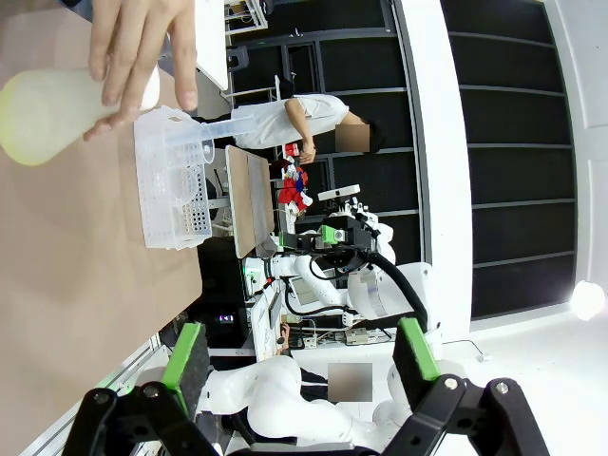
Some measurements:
Operator: whats closer to the camera the spot at (447, 118) or the spot at (266, 69)
Robot: The spot at (447, 118).
Operator: Verify: the spot at (551, 33) has smaller depth from the camera than the spot at (571, 355). Reply YES or NO.
Robot: NO.
Operator: What's the camera depth reading for the spot at (273, 318)?
Robot: ~2.26 m.
Operator: Range to the spot at (247, 46)?
Robot: ~4.80 m.
Operator: What distance is the spot at (571, 286) from the camera at?
Robot: ~4.36 m.
Operator: Could you work out the distance between the spot at (247, 46) and the spot at (571, 286)?
Robot: ~6.51 m.
